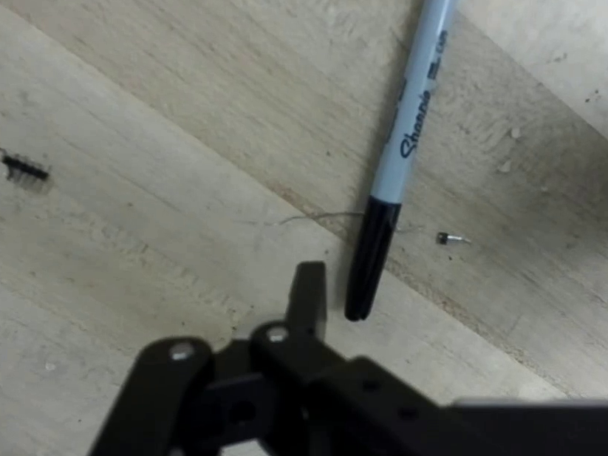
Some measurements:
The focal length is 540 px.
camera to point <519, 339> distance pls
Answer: Estimated at 22.7 centimeters.
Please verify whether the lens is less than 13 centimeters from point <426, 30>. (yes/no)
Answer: no
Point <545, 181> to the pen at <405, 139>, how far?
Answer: About 6.1 centimeters, straight-line.
